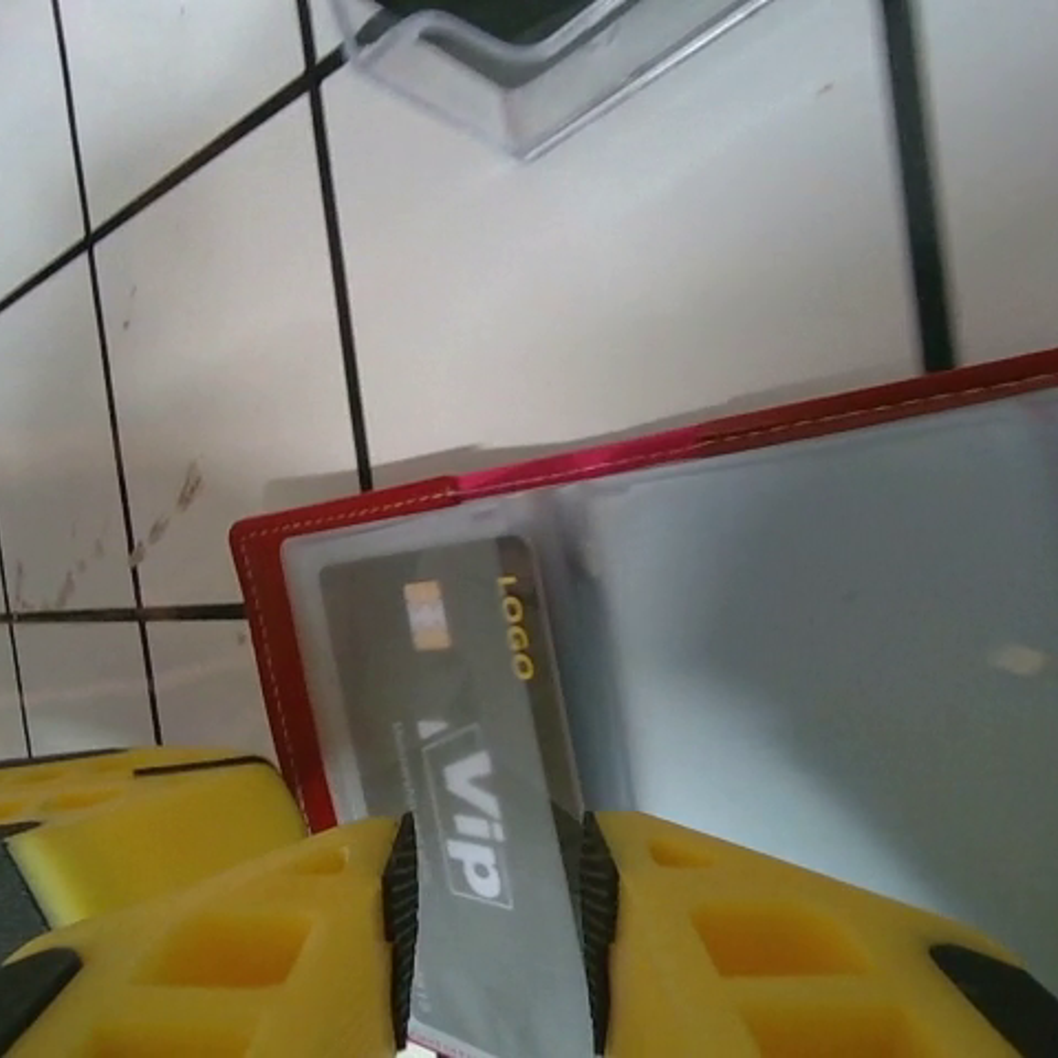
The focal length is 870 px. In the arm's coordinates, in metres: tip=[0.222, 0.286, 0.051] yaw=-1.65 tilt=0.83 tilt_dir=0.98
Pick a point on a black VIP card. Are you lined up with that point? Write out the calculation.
Black VIP card: pixel (452, 726)
Going straight down, the gripper lands at: (665, 776)
Gap right in the image ≈ -0.038 m
Gap up in the image ≈ 0.000 m
Image right, in the arm's axes = (cos(yaw), sin(yaw)) = (cos(-1.65), sin(-1.65)) = (-0.079, -0.997)
Image up, in the arm's axes = (-sin(yaw), cos(yaw)) = (0.997, -0.079)
Move = gap right · image right + gap up · image up = -0.038 · (-0.079, -0.997) + 0.000 · (0.997, -0.079) = (0.003, 0.038) m
New position = tip + move = (0.222, 0.286) + (0.003, 0.038) = (0.225, 0.324) m
Distance to move = √(0.003² + 0.038²) = 0.038 m
Lined up (within 0.02 m)? 0.038 ≥ 0.02, so no
